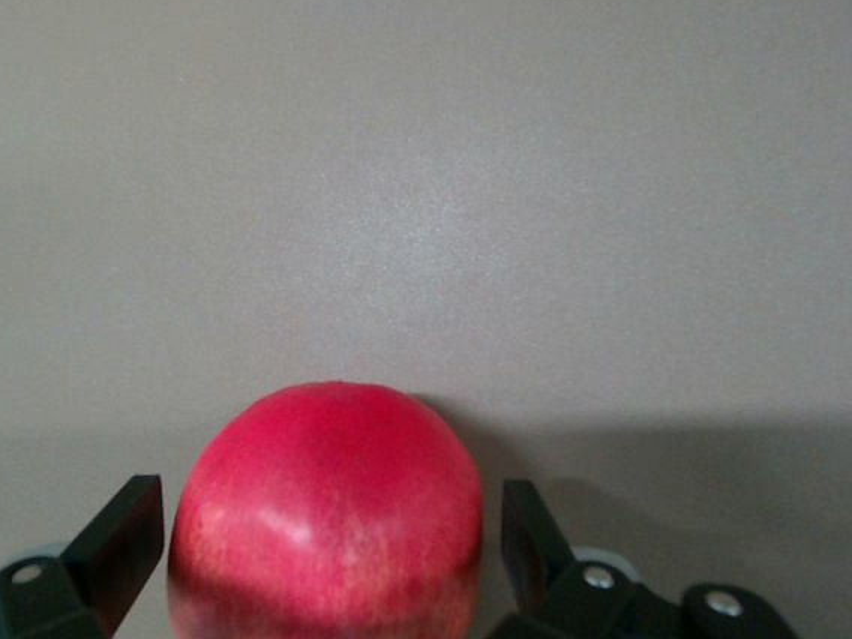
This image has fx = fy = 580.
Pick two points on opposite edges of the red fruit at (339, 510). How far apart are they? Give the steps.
Actual span ~ 6.7 cm
Edges: (177, 510), (480, 510)
Span in the image = 480 - 177 = 303 px
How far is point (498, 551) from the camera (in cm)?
16.9
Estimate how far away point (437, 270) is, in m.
0.183
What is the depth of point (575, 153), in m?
0.174
